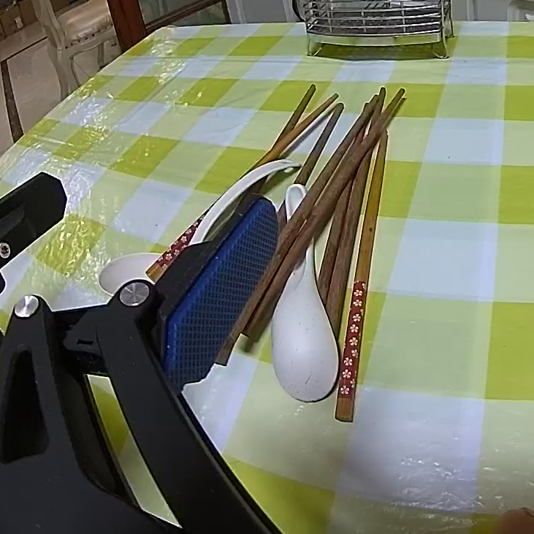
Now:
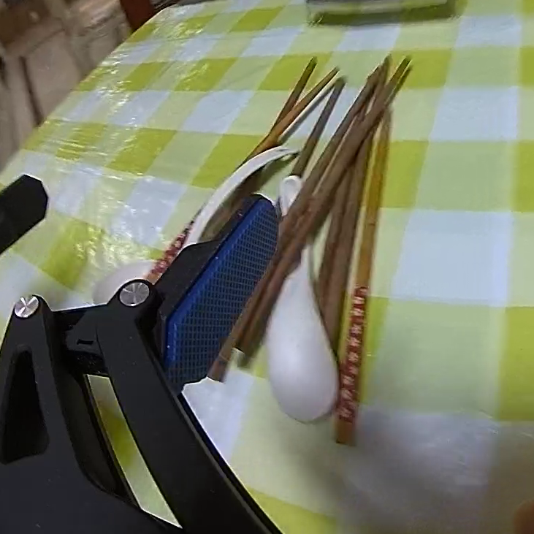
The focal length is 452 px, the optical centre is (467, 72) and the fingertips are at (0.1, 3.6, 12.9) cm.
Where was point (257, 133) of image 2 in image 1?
[260, 147]
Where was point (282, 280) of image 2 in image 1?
[287, 274]
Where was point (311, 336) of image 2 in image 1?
[315, 323]
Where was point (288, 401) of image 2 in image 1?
[291, 382]
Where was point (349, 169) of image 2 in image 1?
[349, 183]
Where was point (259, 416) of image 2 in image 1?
[261, 396]
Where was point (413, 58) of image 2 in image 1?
[407, 91]
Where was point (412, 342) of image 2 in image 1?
[407, 331]
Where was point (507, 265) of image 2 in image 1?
[493, 268]
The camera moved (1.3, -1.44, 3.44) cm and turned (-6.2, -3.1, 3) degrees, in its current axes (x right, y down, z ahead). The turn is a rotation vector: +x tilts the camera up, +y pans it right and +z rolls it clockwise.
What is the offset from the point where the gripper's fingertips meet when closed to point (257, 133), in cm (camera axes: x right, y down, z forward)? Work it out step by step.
Same point in image 1: (260, 147)
Lens distortion: noticeable, but triangulation still works here
Corrected for the turn = (260, 147) rotated by (6.2, 3.1, -3) degrees = (294, 106)
Disparity in x = 294 - 257 = 37 px
Pixels from centre = 294 - 467 = -173 px
Depth = (focal length · move right - pixels from centre · move ahead) / disparity = (452 · 1.3 - (-173) · 3.44) / 37 = (587.6 - (-595.12)) / 37 = 1182.72 / 37 = 32.0 cm
Right of the camera ≈ -16.3 cm
Down from the camera ≈ 4.6 cm
From the fingertips = (right, down, depth) - fingertips = (-16.3, 4.6, 32.0) - (0.1, 3.6, 12.9) = (-16.4, 1.0, 19.1) cm
Between the fingers? no
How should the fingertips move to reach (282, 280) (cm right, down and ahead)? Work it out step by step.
Same point in image 1: (287, 274)
Lens distortion: noticeable, but triangulation still works here
Corrected for the turn = (287, 274) rotated by (6.2, 3.1, -3) degrees = (330, 223)
Disparity in y = 223 - 280 = -57 px
Pixels from centre = 223 - 72 = 151 px
Depth = (focal length · move down - pixels from centre · move ahead) / disparity = (452 · (-1.44) - 151 · 3.44) / (-57) = (-650.88 - 519.44) / (-57) = -1170.32 / (-57) = 20.5 cm
Right of the camera ≈ -9.7 cm
Down from the camera ≈ 10.9 cm
From the fingertips = (right, down, depth) - fingertips = (-9.7, 10.9, 20.5) - (0.1, 3.6, 12.9) = (-9.8, 7.3, 7.6) cm
Between the fingers? no
